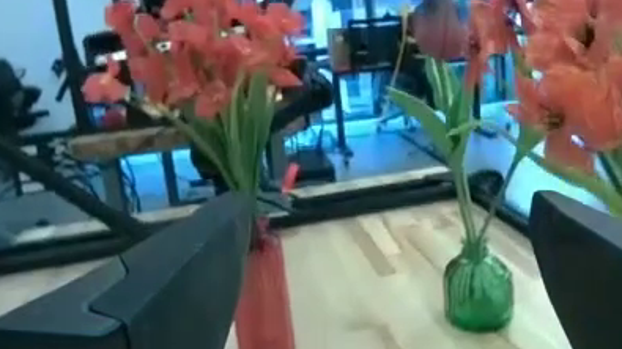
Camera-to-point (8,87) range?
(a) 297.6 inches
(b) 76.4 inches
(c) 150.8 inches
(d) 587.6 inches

(b)

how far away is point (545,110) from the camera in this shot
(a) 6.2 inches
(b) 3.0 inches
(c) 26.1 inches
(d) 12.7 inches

(a)

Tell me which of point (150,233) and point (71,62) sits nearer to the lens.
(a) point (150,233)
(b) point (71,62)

(a)

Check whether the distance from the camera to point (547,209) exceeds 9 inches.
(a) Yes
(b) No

(b)

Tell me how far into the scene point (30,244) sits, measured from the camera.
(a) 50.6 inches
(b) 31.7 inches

(b)

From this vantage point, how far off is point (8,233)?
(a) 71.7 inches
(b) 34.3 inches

(b)

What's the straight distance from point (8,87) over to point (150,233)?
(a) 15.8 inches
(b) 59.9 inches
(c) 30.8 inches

(b)

